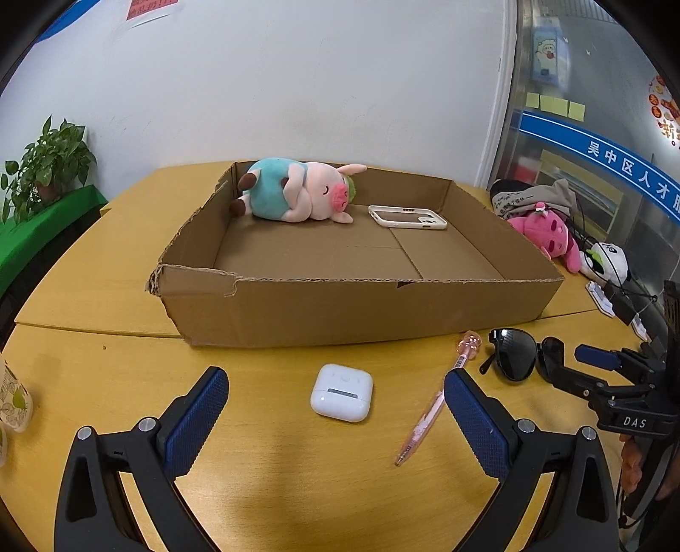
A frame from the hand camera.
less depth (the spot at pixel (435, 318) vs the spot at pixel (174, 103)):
the spot at pixel (435, 318)
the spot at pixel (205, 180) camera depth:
59.4cm
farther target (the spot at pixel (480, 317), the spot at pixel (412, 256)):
the spot at pixel (412, 256)
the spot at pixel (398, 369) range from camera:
22.1cm
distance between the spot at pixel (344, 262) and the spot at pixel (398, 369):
16.1cm
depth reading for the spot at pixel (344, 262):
33.3cm
